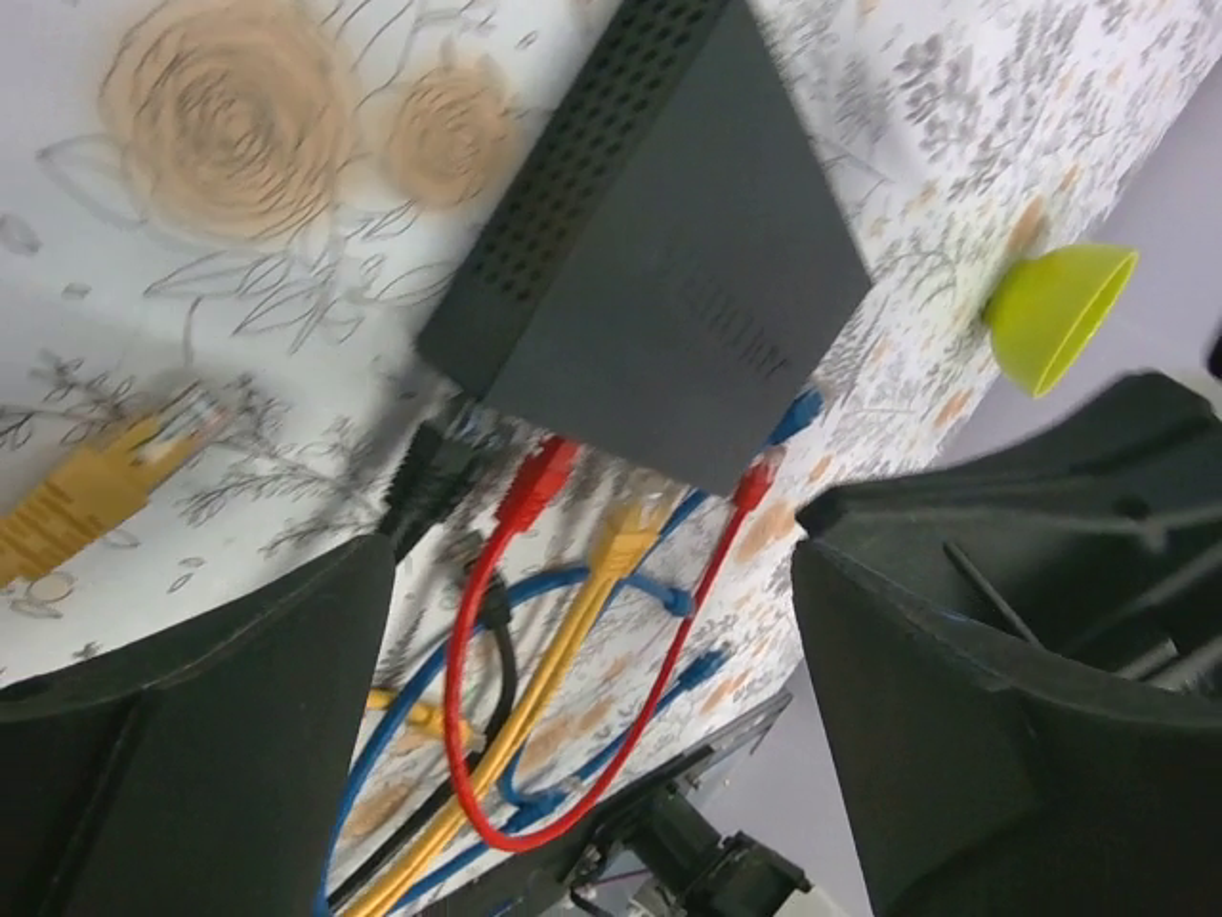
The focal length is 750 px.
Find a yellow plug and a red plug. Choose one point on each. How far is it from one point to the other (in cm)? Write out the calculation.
Yellow plug: at (100, 488), depth ≈ 12.6 cm
Red plug: at (545, 469), depth ≈ 20.7 cm
Offset across the image ≈ 7.0 cm
Depth offset = 20.7 - 12.6 = 8.1 cm
Total distance = sqrt(offset across the image^2 + depth offset^2) = sqrt(7.0^2 + 8.1^2) = 10.7 cm
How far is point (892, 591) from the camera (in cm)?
11.1
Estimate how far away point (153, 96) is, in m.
0.108
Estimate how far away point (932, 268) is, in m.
0.394
